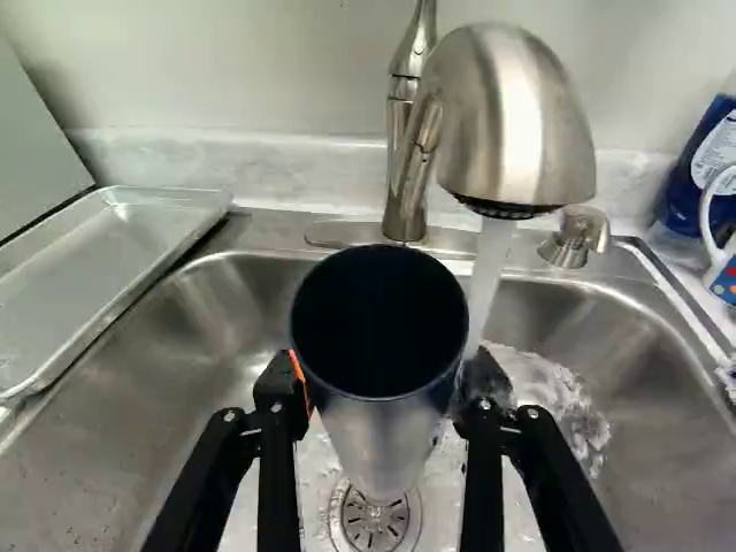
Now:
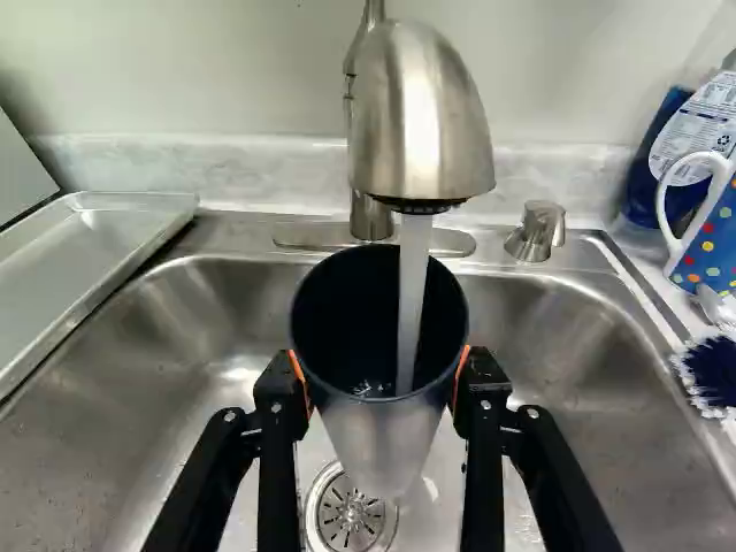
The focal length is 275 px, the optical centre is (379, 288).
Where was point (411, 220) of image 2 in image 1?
[491, 223]
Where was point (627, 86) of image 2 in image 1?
[670, 92]
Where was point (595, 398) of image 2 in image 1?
[631, 409]
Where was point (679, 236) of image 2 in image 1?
[720, 246]
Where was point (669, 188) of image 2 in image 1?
[715, 197]
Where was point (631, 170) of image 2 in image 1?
[671, 178]
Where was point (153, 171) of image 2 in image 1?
[187, 168]
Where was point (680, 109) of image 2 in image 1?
[726, 118]
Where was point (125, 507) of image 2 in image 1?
[154, 498]
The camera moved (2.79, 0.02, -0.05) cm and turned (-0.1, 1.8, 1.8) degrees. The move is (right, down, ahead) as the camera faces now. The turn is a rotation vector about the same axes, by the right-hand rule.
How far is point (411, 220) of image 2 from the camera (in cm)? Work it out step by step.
In image 1: (491, 223)
Lens distortion: small
With the camera's turn undone = (491, 223) rotated by (0.1, -1.8, -1.8) degrees = (479, 220)
Disparity in x = 479 - 411 = 68 px
Pixels from centre = 479 - 379 = 100 px
Depth = (focal length · move right - pixels from centre · move ahead) / disparity = (275 · 2.79 - 100 · (-0.05)) / 68 = (767.25 - (-5)) / 68 = 772.25 / 68 = 11.4 cm
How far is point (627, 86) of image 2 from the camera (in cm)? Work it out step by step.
In image 1: (670, 92)
Lens distortion: too large to triangulate
Depth by eye ≈ 31.1 cm
